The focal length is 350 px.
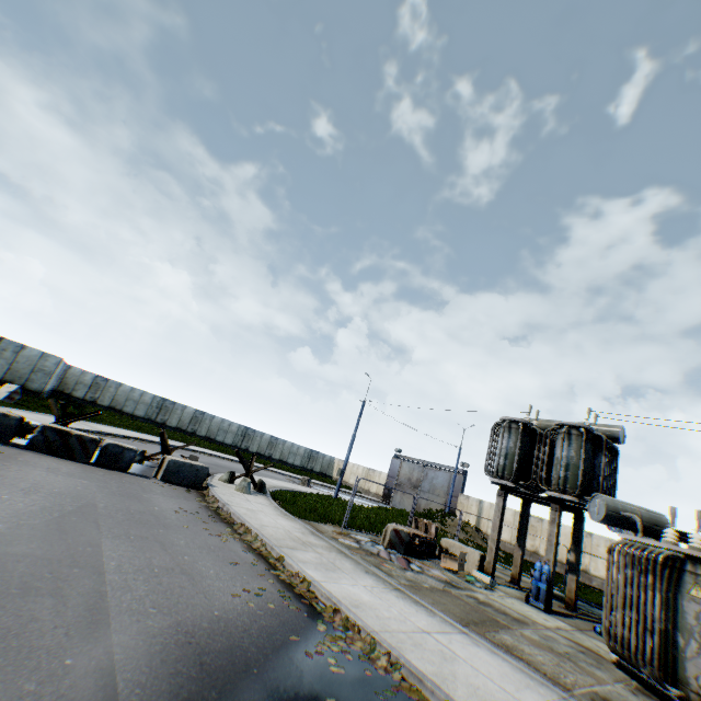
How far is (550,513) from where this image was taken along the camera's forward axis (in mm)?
13203

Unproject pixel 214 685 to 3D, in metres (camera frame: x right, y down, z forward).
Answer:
(-1.45, 3.55, 3.72)

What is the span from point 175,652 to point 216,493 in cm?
978

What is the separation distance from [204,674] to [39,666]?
1.53 metres

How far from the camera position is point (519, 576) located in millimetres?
15062

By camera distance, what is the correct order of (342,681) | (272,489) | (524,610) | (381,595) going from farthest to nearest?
1. (272,489)
2. (524,610)
3. (381,595)
4. (342,681)

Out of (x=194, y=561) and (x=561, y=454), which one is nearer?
(x=194, y=561)

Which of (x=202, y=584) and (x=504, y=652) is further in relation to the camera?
(x=504, y=652)

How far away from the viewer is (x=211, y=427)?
44.7 m

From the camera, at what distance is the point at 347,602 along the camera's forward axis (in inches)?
263

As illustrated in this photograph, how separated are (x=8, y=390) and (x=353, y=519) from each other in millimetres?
20790

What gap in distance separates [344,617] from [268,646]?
6.22 ft

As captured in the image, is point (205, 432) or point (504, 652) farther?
point (205, 432)

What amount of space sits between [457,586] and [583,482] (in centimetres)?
620

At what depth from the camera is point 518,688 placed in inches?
217

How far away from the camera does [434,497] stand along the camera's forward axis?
39.5 meters

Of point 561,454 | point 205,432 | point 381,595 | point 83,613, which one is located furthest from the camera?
point 205,432

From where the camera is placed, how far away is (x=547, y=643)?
27.3 ft

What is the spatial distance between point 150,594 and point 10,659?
2031 millimetres

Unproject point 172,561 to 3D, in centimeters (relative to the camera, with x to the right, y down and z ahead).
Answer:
(-327, 388, 645)

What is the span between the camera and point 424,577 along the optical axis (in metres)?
10.8

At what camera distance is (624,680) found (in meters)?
7.53

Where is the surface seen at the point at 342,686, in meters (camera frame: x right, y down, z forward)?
(-0.10, 4.25, 4.43)
